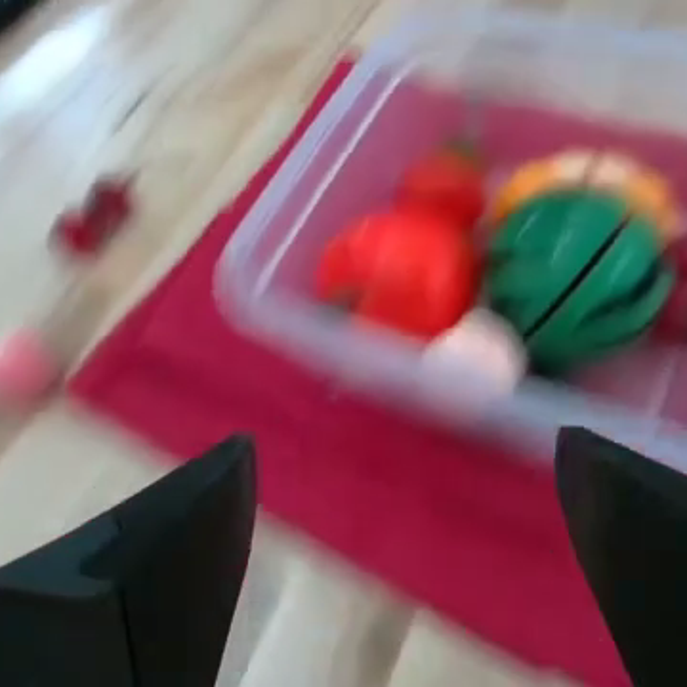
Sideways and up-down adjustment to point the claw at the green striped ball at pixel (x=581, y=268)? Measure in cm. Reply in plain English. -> Jog 6.2 cm to the right and 1.4 cm up.
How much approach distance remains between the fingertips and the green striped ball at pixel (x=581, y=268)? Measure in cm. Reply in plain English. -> About 9.2 cm.
